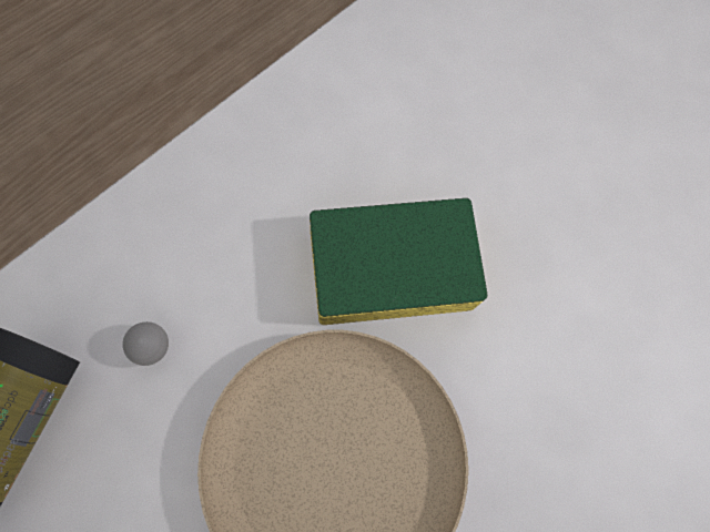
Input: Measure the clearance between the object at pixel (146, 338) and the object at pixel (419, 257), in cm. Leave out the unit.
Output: 9.6
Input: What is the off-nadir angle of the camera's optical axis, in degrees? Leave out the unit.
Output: 16
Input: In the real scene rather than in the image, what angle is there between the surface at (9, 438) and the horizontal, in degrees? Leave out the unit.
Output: 52
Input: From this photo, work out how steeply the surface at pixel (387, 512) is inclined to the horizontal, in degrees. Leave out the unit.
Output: 0
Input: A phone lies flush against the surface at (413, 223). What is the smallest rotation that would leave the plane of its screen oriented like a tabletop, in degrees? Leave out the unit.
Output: 0
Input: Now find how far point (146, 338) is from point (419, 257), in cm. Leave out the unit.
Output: 17.6
